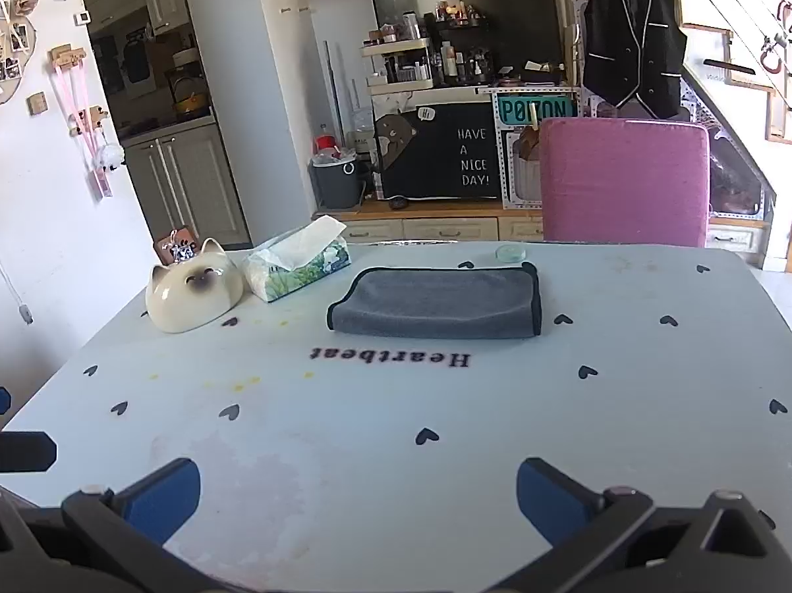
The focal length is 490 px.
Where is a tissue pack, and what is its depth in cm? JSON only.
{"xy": [287, 262], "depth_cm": 80.6}
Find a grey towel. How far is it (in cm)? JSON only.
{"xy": [386, 301], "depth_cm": 73.6}
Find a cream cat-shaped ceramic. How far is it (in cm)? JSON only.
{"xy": [192, 292], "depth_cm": 76.8}
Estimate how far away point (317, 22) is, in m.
2.330
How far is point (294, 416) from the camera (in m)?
0.580
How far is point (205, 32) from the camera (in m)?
2.077
